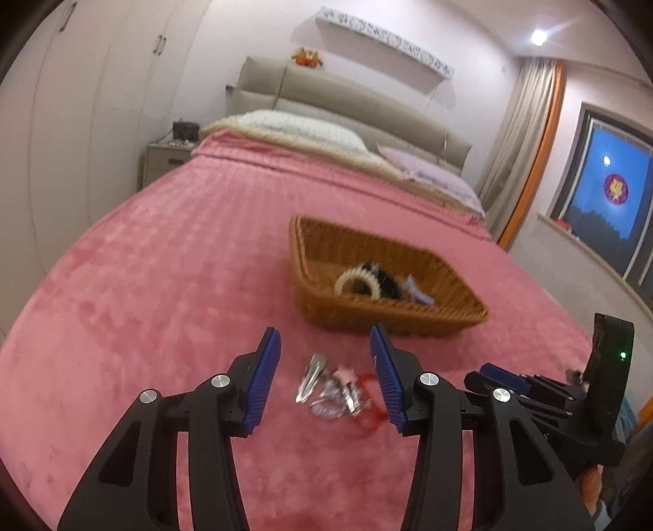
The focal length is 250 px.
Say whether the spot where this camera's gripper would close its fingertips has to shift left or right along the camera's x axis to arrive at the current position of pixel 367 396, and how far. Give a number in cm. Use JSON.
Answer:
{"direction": "right", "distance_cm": 3.9}

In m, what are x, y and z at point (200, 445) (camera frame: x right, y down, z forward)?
(-0.033, 0.046, 0.048)

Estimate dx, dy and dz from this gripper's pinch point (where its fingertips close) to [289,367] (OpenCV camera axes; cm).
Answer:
(-3.3, 5.4, 8.7)

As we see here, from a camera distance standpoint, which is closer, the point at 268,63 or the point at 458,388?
the point at 458,388

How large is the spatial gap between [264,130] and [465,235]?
108.9 centimetres

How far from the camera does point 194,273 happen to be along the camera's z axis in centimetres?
27.5

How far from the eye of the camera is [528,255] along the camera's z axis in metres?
1.622

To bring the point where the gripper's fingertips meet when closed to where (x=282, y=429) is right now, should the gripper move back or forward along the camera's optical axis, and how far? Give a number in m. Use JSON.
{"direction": "forward", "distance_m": 0.034}

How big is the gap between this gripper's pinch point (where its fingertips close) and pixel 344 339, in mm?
149

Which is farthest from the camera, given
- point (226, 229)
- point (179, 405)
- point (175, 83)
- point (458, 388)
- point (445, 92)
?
point (445, 92)

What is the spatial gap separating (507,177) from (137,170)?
3.029m

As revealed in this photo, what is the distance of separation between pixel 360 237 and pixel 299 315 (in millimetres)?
176

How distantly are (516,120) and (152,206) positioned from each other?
2801 millimetres

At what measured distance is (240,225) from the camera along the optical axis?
41.5 centimetres

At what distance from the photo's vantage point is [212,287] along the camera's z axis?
0.268 metres

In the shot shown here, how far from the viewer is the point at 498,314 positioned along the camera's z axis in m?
0.465

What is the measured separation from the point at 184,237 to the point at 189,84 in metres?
1.808

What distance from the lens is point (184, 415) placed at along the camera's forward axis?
62 mm

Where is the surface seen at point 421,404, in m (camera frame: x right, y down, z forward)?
(0.032, 0.044, 0.070)

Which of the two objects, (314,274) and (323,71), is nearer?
(314,274)

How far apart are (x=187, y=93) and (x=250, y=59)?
0.551m

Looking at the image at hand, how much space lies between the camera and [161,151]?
3.930 feet

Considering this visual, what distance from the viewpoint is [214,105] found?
141.9 centimetres

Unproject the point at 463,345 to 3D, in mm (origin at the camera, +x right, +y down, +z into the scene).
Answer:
(209, 114, 330)

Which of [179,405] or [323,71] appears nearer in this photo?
[179,405]

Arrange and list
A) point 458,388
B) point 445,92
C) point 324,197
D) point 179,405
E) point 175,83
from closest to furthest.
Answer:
1. point 179,405
2. point 458,388
3. point 324,197
4. point 175,83
5. point 445,92

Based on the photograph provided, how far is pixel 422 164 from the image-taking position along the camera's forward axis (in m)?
1.295
